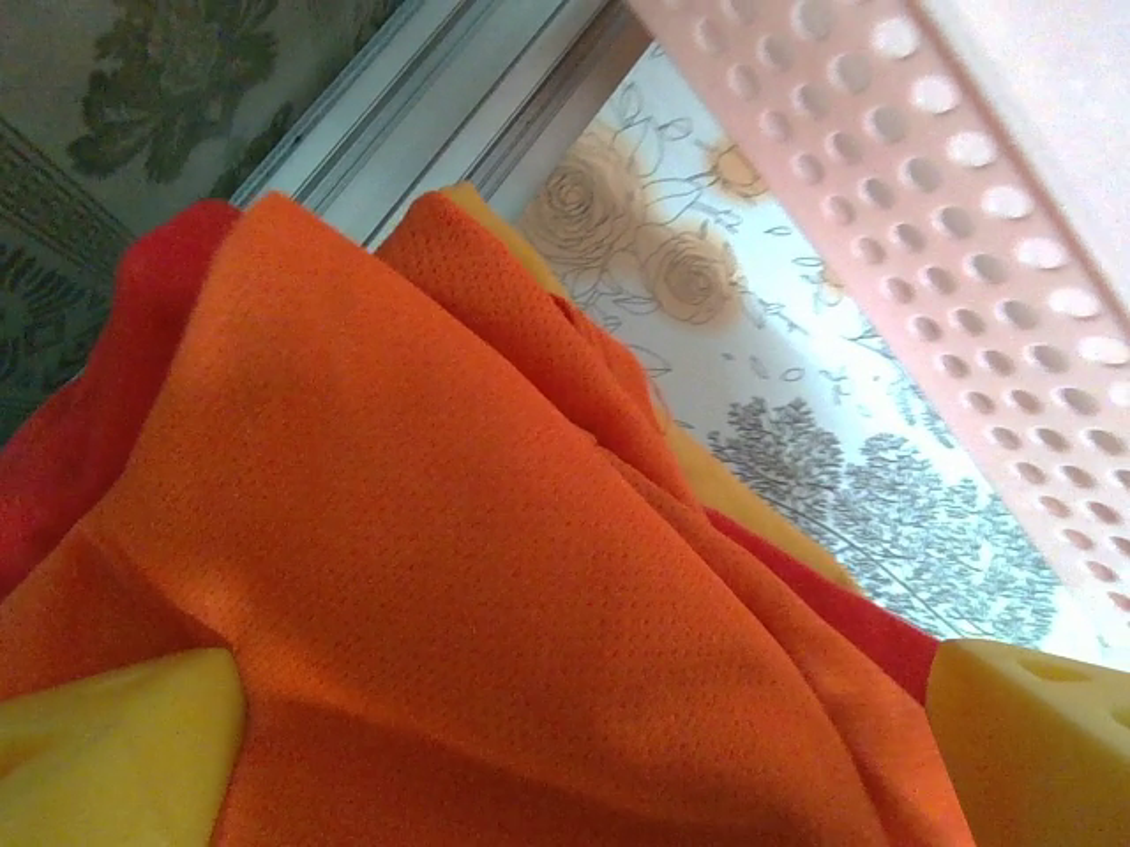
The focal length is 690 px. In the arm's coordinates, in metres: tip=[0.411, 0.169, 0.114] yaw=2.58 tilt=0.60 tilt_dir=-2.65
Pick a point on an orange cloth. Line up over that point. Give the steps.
Orange cloth: pixel (477, 530)
Where the gripper would land: (584, 676)
Gap right in the picture ≈ -0.014 m
Gap up in the picture ≈ 0.021 m
Picture right, in the arm's axes = (cos(yaw), sin(yaw)) = (cos(2.58), sin(2.58)) = (-0.846, 0.533)
Picture up, in the arm's axes = (-sin(yaw), cos(yaw)) = (-0.533, -0.846)
Move = gap right × picture right + gap up × picture up = -0.014 × (-0.846, 0.533) + 0.021 × (-0.533, -0.846) = (0.001, -0.025) m
Target = tip + move = (0.411, 0.169) + (0.001, -0.025) = (0.412, 0.144) m
Distance to move = √(0.001² + (-0.025)²) = 0.025 m
Already lined up (within 0.02 m)? 0.025 ≥ 0.02, so no
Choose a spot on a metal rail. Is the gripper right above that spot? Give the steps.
Metal rail: pixel (424, 97)
Where the gripper would land: (584, 676)
Gap right in the picture ≈ -0.010 m
Gap up in the picture ≈ 0.141 m
Picture right, in the arm's axes = (cos(yaw), sin(yaw)) = (cos(2.58), sin(2.58)) = (-0.846, 0.533)
Picture up, in the arm's axes = (-sin(yaw), cos(yaw)) = (-0.533, -0.846)
Move = gap right × picture right + gap up × picture up = -0.010 × (-0.846, 0.533) + 0.141 × (-0.533, -0.846) = (-0.067, -0.125) m
Target = tip + move = (0.411, 0.169) + (-0.067, -0.125) = (0.344, 0.044) m
Distance to move = √((-0.067)² + (-0.125)²) = 0.142 m
Lined up (within 0.02 m)? 0.142 ≥ 0.02, so no
